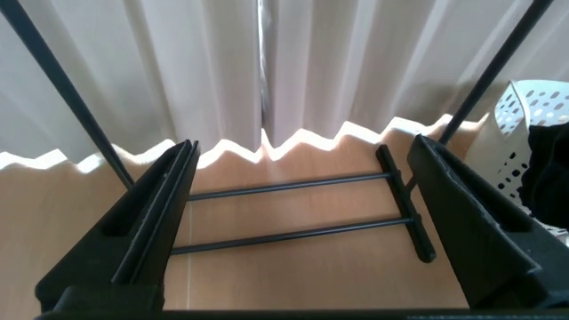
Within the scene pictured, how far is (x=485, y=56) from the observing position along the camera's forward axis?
87.2 centimetres

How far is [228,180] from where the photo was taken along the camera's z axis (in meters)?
0.968

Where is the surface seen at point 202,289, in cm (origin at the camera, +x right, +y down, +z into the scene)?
(-21.4, 34.3, 76.2)

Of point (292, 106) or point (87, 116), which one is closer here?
point (87, 116)

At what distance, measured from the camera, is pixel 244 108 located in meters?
0.864

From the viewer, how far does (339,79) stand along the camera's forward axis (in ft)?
2.714

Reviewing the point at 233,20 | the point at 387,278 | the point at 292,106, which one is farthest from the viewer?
the point at 292,106

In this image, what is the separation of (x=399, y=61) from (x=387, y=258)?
55.9cm

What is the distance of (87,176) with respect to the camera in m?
0.973

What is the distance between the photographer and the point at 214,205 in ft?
2.990

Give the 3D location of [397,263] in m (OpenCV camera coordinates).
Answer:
(0.321, 0.294, 0.817)

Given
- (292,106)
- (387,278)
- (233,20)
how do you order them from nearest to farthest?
(233,20), (387,278), (292,106)

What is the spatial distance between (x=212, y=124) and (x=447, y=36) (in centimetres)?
73.7

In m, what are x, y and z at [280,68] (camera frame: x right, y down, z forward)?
(-0.008, -0.237, 0.757)

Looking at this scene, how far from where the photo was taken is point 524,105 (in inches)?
25.30

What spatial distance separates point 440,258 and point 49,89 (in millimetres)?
1152

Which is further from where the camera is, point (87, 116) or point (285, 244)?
point (285, 244)

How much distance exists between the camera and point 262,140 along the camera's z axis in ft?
3.353

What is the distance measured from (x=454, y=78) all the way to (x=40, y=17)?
3.593 ft

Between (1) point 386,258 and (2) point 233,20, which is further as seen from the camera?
(1) point 386,258

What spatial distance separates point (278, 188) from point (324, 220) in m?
0.176

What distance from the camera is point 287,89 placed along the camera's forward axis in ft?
2.739

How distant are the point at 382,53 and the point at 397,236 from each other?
1.755ft
